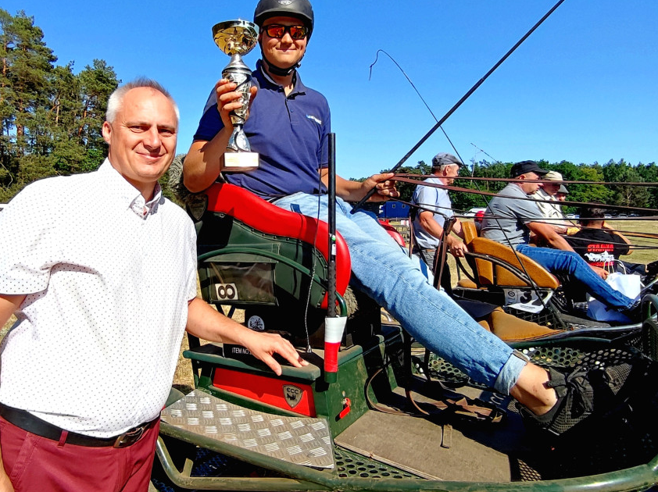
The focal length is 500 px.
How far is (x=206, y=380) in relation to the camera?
261 cm

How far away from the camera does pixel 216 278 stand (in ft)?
8.33

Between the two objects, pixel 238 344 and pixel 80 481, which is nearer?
pixel 80 481

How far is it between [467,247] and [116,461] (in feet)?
13.0

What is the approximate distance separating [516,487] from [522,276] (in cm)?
335

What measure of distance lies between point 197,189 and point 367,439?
56.9 inches

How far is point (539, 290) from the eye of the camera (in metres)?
4.72

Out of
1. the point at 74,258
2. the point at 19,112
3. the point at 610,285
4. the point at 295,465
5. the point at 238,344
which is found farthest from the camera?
the point at 19,112

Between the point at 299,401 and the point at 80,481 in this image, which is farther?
the point at 299,401

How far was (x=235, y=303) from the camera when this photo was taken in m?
2.55

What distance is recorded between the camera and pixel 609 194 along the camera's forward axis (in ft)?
58.9

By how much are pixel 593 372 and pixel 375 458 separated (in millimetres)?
993

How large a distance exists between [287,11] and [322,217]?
1.05m

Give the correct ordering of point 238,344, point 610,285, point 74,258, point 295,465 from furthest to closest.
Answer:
point 610,285, point 238,344, point 295,465, point 74,258

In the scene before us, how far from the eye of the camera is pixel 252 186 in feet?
8.86

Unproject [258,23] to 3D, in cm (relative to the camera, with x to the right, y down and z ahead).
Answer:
(-38, -119, 268)

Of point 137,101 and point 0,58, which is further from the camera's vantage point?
point 0,58

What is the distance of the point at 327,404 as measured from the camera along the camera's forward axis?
2.24 m

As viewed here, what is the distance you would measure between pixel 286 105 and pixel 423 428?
1.86m

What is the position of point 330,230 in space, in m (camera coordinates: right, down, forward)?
(0.01, -0.06, 2.06)

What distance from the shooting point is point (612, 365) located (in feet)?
7.17

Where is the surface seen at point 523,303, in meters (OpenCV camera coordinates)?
(1.87, 0.55, 4.79)

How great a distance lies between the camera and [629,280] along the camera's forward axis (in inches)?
192
